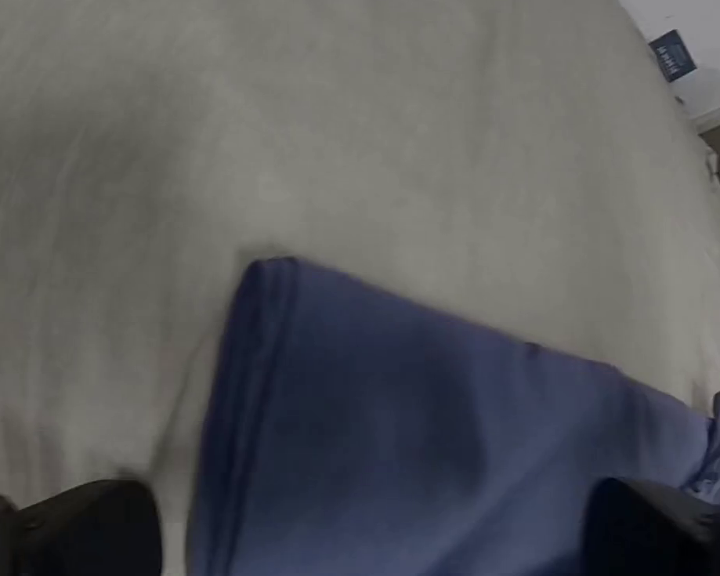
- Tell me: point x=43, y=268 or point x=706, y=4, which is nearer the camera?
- Point x=43, y=268
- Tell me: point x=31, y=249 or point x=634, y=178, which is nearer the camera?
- Point x=31, y=249
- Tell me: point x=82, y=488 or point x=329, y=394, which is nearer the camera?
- Point x=82, y=488
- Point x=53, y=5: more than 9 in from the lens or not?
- No
